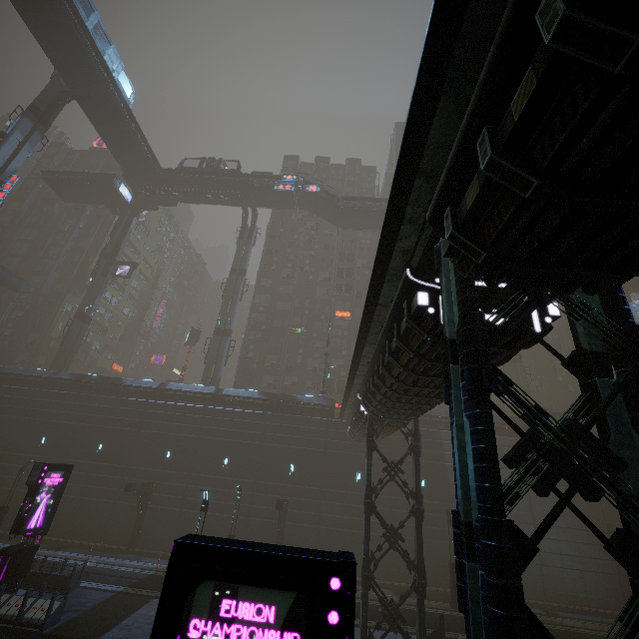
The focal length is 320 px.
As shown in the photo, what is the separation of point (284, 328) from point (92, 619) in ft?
116

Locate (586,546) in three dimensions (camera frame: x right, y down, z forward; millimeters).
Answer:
(21774, 18518, 26047)

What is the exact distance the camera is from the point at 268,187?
43.3 m

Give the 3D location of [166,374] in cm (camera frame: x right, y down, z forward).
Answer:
(-3763, 1360, 7844)

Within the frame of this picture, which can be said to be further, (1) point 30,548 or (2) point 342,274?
(2) point 342,274

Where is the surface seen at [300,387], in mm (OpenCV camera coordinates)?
(-2565, 9011, 42094)

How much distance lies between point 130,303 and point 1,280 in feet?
85.1

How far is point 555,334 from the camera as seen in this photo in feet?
151

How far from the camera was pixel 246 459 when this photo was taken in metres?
29.5

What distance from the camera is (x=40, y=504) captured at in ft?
55.2

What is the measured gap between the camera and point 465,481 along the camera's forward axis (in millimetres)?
5070

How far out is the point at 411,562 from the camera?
598 inches

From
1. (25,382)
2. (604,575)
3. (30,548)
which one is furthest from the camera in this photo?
(25,382)

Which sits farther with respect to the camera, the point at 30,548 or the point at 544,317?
the point at 30,548

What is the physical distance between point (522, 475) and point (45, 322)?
62.5 meters

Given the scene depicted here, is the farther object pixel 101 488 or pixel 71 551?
pixel 101 488

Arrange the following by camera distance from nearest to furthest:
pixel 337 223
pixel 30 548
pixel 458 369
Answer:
pixel 458 369, pixel 30 548, pixel 337 223

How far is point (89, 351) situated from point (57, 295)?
11.2 metres

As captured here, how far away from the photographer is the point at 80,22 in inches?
1155

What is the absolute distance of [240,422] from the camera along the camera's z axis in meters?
30.8

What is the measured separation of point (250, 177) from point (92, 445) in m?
35.8

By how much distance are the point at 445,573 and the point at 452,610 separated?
210 inches

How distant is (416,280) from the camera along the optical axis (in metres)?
7.71
